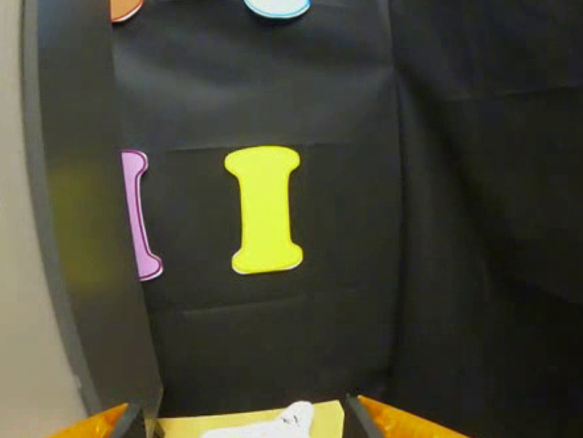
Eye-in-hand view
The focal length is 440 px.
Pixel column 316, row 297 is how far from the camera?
0.988 m.
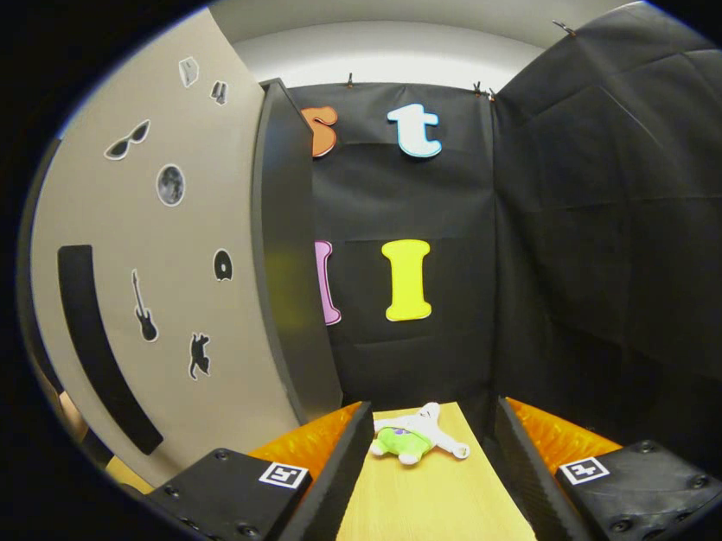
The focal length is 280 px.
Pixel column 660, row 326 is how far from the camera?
0.297 m.
